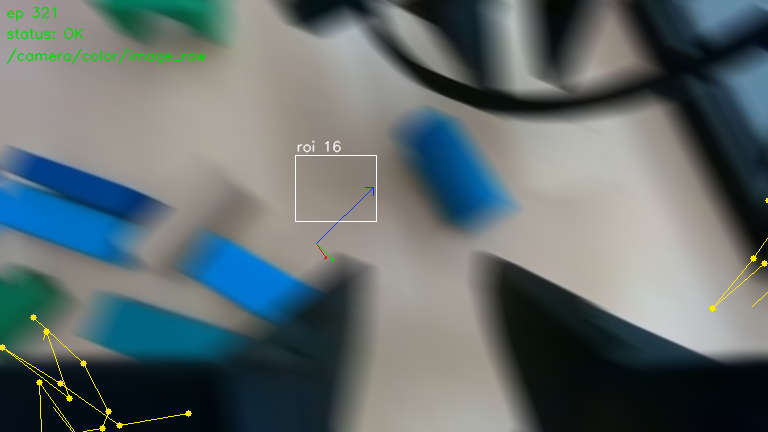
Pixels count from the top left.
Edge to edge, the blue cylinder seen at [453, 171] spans 3.1 cm.
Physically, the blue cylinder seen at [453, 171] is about 6.3 cm in length.
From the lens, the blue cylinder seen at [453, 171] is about 20.5 cm away.
